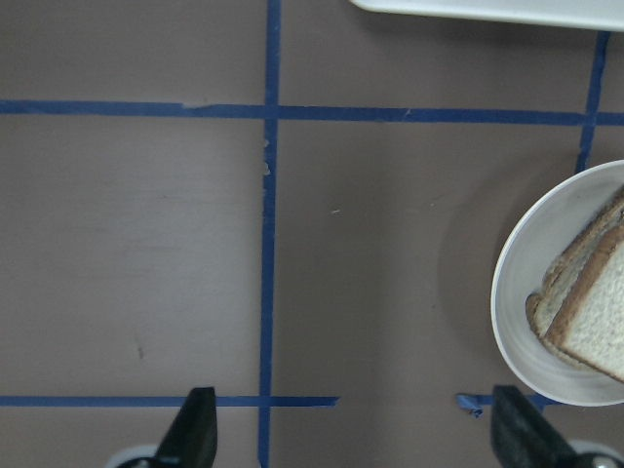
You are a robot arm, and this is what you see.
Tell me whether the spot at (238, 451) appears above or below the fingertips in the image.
Below
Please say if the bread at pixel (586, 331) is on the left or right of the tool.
Right
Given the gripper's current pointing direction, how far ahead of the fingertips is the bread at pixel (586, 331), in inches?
7 in
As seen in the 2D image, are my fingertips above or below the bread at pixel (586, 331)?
Below
